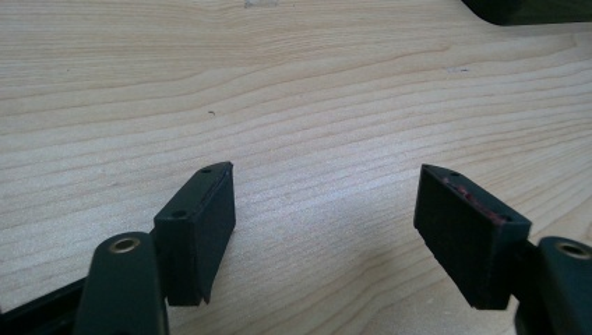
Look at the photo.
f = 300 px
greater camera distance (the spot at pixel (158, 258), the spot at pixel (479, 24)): The spot at pixel (479, 24)
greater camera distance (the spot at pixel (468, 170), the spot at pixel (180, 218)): The spot at pixel (468, 170)
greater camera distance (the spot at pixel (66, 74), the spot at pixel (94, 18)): The spot at pixel (94, 18)
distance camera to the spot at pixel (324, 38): 17.4 centimeters
